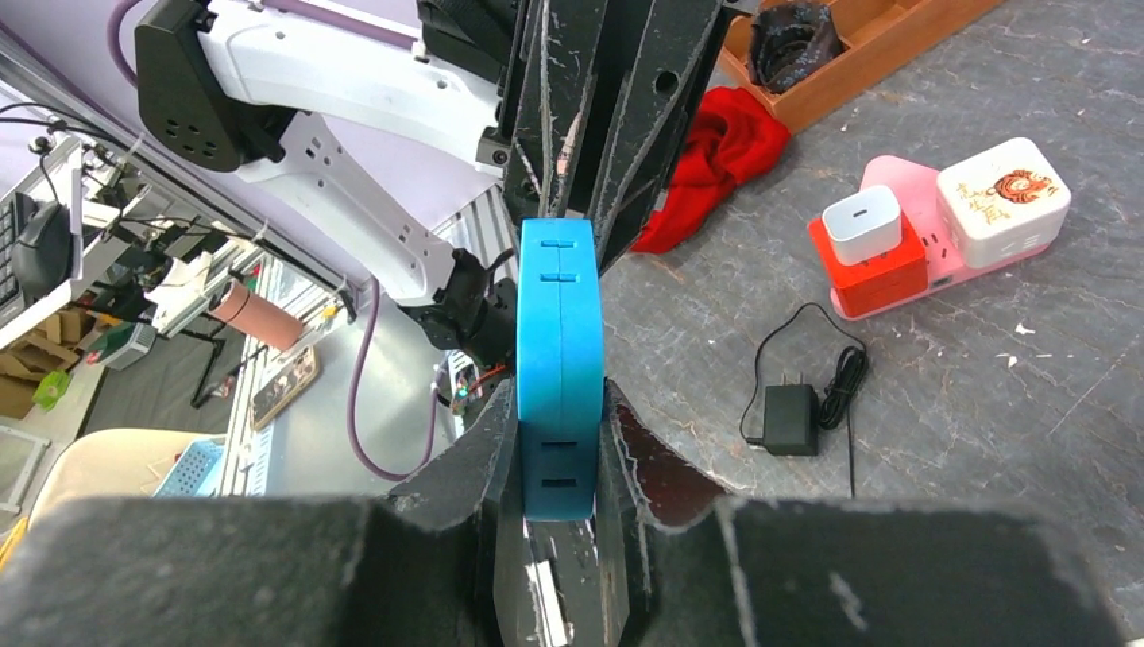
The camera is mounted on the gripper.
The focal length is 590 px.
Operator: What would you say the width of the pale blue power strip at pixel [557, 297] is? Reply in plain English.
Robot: Maybe 0.6 in.
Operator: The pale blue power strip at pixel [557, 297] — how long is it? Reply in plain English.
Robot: Approximately 2.7 in.
